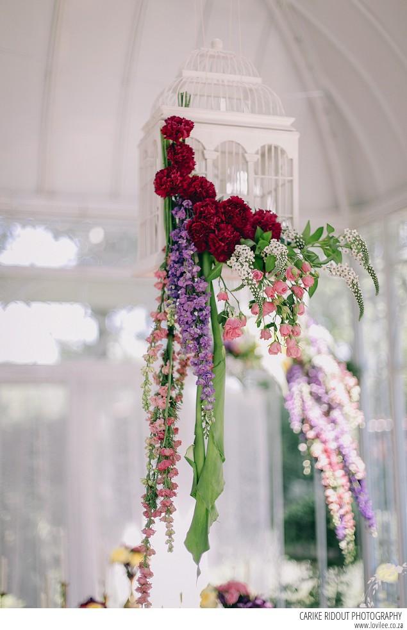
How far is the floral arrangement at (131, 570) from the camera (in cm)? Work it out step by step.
Opposite edges: (126, 545), (126, 608)
True span ≈ 30.3 cm
Apparent span = 608 − 545 = 63 px
Focal length ≈ 710 px
Depth = focal length × true span ÷ apparent span = 710 × 30.3 ÷ 63 = 341.5 cm
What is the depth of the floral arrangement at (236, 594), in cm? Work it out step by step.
Opposite edges: (199, 605), (274, 605)
True span ≈ 32.9 cm
Apparent span = 274 − 199 = 75 px
Depth = focal length × true span ÷ apparent span = 710 × 32.9 ÷ 75 = 311.5 cm
